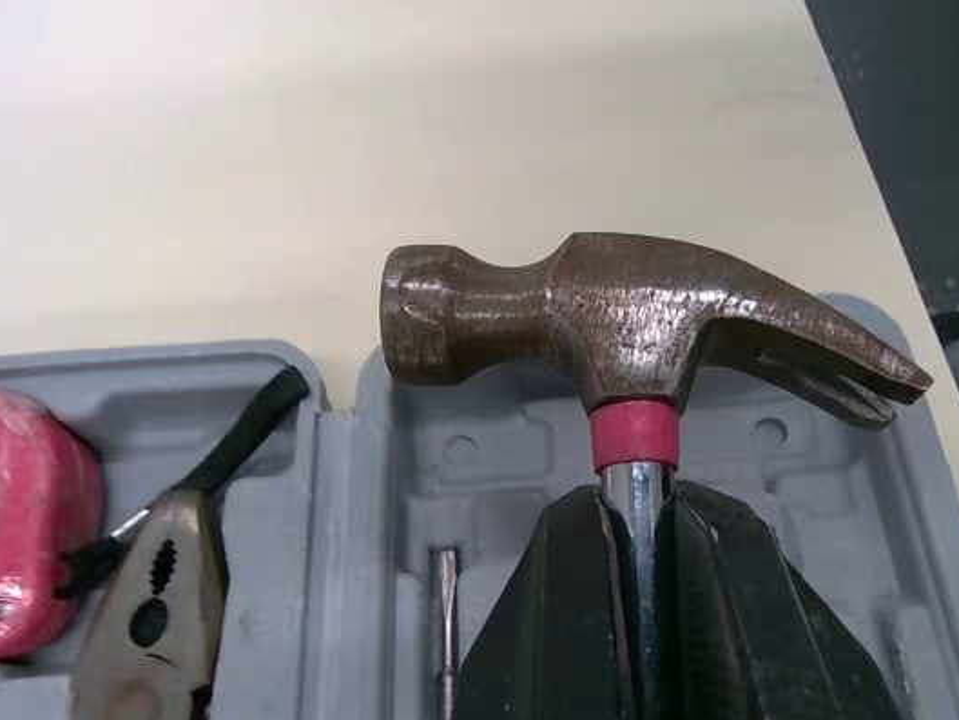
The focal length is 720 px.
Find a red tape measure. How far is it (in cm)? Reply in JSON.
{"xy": [29, 517], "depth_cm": 14.3}
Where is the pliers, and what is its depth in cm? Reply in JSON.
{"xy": [147, 670], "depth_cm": 13.5}
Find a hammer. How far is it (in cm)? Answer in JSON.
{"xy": [644, 318], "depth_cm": 9.9}
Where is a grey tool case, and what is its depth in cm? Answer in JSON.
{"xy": [483, 452], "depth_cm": 15.7}
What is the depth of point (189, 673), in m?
0.134
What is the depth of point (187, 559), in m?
0.143
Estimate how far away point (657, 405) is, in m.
0.097
